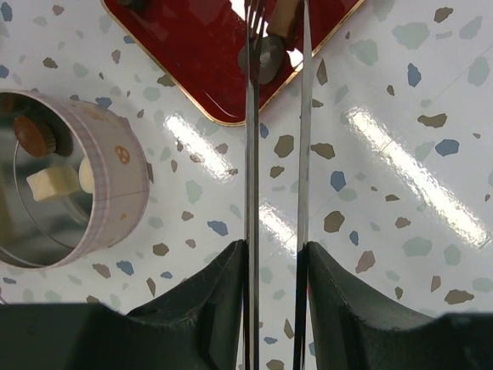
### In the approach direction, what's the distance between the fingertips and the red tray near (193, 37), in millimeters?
Approx. 189 mm.

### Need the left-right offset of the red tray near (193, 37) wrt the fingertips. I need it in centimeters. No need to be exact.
I'd say 7 cm left.

